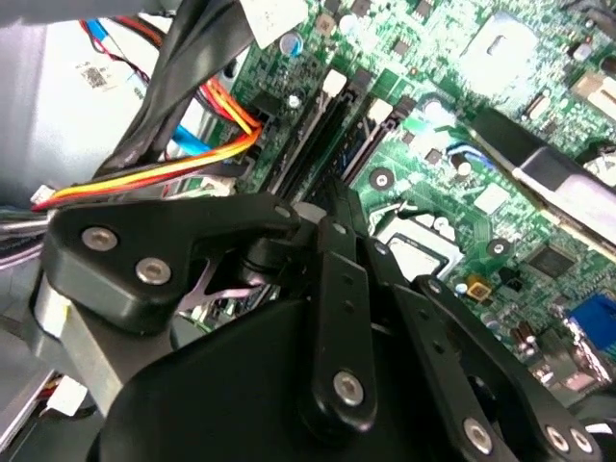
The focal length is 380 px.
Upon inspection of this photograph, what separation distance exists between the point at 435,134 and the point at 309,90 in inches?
2.34

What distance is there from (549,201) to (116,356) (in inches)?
4.54

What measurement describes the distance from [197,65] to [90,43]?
4.8 cm

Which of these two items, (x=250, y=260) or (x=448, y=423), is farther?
(x=250, y=260)

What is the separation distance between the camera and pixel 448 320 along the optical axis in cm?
10.9

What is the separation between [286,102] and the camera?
6.52 inches

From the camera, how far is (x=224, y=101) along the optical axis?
0.422 feet

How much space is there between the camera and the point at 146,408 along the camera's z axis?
52 millimetres

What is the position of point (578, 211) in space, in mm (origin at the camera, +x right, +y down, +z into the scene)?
(78, -5, 109)

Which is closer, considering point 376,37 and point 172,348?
point 172,348

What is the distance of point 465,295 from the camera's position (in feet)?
0.710

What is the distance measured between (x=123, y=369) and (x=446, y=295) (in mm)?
91

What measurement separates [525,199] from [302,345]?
159 millimetres

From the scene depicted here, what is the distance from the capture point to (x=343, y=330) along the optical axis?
0.245ft

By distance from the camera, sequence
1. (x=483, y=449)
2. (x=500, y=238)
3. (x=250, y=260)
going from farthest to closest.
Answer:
(x=500, y=238), (x=250, y=260), (x=483, y=449)

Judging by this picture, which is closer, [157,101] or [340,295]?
[340,295]

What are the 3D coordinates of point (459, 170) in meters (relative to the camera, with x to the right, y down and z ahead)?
(0.067, -0.025, 0.167)

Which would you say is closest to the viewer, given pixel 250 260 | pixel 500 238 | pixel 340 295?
pixel 340 295

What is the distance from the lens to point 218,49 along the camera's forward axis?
0.098m

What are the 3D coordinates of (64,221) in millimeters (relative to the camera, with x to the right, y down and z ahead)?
(-46, -1, 71)

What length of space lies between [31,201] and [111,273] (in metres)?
0.205

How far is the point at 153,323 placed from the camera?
0.231 feet

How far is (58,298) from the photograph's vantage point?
0.234 feet
